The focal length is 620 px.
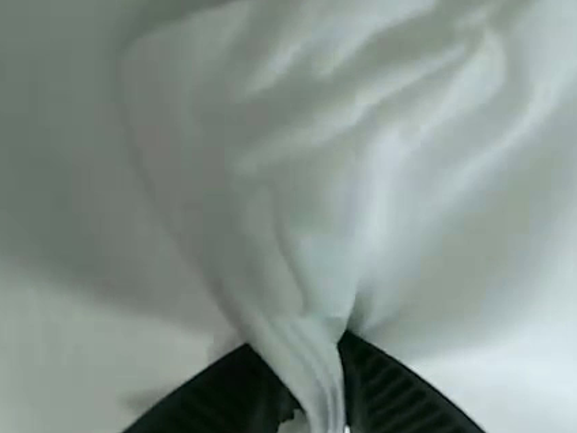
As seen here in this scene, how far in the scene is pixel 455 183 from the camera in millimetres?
117

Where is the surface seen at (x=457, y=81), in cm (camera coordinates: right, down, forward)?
(3.0, -2.4, 10.8)

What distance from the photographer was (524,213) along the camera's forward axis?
4.70 inches

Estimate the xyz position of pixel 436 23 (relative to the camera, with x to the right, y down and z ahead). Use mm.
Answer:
(25, -32, 104)

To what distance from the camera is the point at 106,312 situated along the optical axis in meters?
0.13

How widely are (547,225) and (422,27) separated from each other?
0.154 ft

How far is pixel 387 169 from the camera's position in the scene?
114 mm

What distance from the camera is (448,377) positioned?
14.0 cm

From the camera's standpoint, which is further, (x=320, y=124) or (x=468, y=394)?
(x=468, y=394)

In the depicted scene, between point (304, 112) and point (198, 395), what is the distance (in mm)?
53

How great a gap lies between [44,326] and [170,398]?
1.56 inches

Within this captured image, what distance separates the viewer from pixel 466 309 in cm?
12.9

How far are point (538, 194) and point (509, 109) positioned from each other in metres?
0.02

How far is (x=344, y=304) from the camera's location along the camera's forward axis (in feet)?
0.41

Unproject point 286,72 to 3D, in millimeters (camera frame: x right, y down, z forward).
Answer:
(0, -24, 107)

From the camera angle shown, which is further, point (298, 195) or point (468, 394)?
point (468, 394)

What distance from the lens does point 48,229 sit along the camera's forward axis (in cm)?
12.1

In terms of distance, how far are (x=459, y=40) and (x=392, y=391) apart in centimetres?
6.2

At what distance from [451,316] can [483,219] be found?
0.02m

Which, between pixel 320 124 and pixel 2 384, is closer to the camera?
pixel 320 124

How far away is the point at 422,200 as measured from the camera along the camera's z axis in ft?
0.39
